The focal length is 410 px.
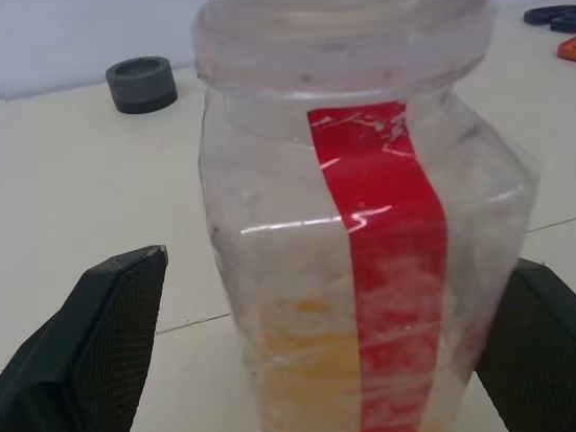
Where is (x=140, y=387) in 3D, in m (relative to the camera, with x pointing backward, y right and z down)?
(-0.079, -0.029, 0.034)

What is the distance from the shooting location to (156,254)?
0.093 m

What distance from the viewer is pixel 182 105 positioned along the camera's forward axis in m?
0.407

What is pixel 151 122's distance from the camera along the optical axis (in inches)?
15.19

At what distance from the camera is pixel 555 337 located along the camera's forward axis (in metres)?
0.067

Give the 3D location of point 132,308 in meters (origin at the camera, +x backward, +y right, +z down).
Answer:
(-0.076, -0.029, 0.017)

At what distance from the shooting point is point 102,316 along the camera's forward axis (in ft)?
0.212

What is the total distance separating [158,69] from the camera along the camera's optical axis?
1.329ft

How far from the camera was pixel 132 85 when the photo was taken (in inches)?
15.68

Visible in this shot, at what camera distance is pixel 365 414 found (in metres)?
0.071

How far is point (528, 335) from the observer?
2.84 inches
